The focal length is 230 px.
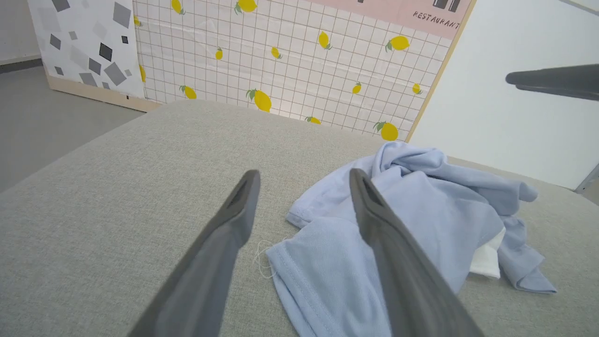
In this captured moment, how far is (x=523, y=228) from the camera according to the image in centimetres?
26.3

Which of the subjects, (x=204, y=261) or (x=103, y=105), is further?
(x=103, y=105)

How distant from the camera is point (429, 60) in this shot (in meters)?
0.862

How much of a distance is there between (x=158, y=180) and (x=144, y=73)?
1015mm

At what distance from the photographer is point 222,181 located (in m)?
0.286

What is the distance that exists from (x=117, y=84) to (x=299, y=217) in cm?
126.9

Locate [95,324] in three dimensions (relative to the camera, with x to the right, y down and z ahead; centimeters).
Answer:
(-14.9, 12.0, 15.7)

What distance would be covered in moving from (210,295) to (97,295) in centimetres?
18.6

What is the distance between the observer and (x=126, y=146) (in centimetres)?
32.0

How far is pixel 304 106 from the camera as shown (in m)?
1.015

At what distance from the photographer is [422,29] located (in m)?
0.813

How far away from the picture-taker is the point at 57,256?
18.6cm

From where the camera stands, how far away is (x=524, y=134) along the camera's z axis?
3.664 ft

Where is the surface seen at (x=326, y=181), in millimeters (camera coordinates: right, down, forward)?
(36, 26, 295)

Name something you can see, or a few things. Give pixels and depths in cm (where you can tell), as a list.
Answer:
- T-shirt [421,201]: 25.0 cm
- loose white thread [261,262]

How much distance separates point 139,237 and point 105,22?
46.10 inches

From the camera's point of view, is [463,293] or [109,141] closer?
[463,293]
